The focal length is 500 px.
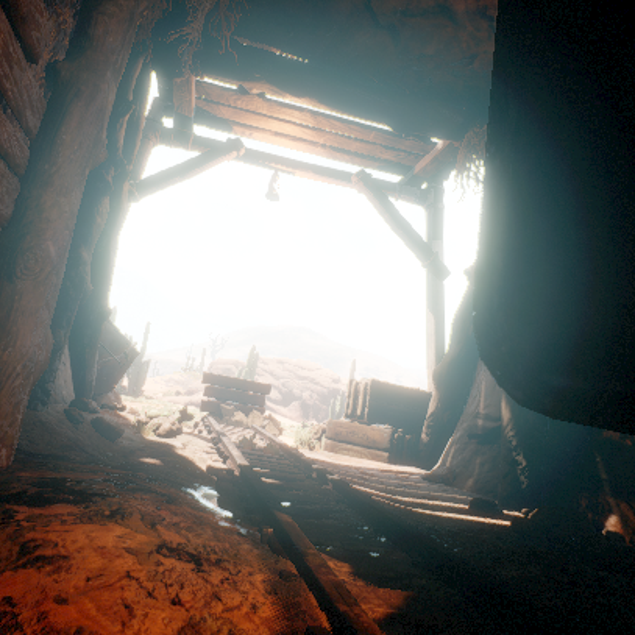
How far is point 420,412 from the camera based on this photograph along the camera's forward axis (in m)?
7.58

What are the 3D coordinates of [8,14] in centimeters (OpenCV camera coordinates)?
(-135, -133, 197)

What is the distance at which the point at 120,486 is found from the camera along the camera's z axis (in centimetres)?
235

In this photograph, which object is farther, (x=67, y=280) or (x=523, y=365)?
(x=67, y=280)

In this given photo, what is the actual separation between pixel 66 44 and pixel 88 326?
3236 mm

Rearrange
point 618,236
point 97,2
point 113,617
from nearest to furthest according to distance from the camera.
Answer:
point 618,236 < point 113,617 < point 97,2

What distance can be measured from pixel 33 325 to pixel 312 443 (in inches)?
211

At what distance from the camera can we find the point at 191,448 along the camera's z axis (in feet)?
15.3

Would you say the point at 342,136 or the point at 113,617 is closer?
the point at 113,617

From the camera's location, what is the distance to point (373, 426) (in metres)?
6.96

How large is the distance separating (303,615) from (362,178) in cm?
707

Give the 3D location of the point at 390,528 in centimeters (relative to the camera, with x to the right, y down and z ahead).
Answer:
(38, 113, 287)

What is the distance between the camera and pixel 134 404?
17829 mm

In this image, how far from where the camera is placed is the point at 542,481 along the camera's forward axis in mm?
5054

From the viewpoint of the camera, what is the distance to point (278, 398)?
1413 inches

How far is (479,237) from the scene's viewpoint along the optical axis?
86 cm

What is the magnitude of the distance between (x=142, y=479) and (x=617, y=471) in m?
4.03

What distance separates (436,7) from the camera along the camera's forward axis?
4.45 metres

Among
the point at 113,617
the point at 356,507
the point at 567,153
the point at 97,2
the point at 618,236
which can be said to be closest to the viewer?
the point at 618,236

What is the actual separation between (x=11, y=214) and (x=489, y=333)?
8.28 ft

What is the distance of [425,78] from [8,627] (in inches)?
225

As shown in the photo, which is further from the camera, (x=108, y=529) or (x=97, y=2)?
(x=97, y=2)

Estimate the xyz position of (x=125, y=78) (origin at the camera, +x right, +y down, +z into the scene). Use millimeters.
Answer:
(-1897, -2360, 4600)
